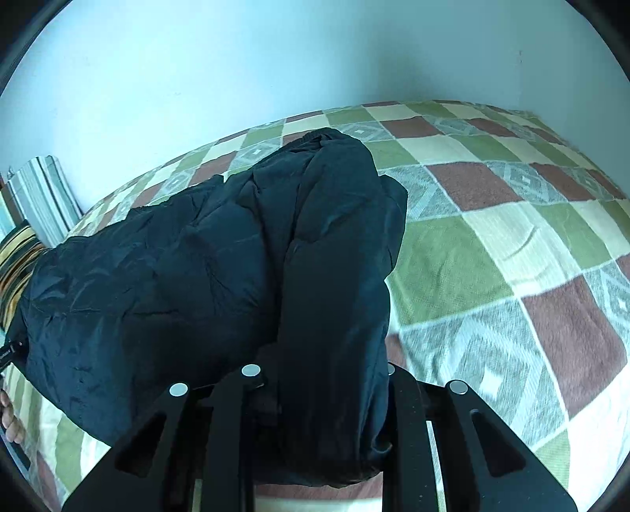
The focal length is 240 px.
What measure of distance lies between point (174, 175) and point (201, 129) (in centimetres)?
22.4

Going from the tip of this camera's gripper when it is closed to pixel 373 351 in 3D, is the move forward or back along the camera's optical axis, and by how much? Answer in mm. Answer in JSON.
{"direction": "back", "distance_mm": 51}

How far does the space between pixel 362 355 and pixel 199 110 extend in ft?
2.56

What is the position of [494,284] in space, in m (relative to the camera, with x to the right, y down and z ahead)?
(0.139, 0.017, 0.151)

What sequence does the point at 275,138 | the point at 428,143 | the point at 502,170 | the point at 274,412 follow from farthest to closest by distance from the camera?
the point at 275,138 → the point at 428,143 → the point at 502,170 → the point at 274,412

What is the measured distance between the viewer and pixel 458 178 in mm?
251

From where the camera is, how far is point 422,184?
0.26 meters

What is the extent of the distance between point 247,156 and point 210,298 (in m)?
0.38

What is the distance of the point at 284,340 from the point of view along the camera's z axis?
8.7 centimetres

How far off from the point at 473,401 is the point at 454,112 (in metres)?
0.63

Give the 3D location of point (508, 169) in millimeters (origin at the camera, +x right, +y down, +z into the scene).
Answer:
(281, -137, 248)

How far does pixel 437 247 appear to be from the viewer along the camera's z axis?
0.623ft

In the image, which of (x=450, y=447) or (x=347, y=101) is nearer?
(x=450, y=447)

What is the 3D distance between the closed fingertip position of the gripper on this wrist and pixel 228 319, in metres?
0.05

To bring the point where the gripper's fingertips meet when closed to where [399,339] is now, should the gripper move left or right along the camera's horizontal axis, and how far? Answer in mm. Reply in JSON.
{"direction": "right", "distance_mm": 53}

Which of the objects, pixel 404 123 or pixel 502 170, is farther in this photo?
pixel 404 123

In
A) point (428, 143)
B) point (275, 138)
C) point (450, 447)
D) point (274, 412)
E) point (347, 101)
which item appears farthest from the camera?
point (347, 101)

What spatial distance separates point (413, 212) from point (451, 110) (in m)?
0.47

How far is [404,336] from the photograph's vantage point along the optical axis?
146 millimetres

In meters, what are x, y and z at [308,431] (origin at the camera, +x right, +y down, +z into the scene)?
(-0.003, 0.054, 0.064)

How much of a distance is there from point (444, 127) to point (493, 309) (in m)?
0.40

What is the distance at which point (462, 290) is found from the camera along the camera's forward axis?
0.514 ft

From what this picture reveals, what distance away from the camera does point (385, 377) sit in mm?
75

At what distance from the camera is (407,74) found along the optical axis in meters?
0.48

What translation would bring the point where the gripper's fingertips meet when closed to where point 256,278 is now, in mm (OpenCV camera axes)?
(-38, -28, 13)

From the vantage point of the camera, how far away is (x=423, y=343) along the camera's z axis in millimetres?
139

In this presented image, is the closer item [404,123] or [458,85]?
[404,123]
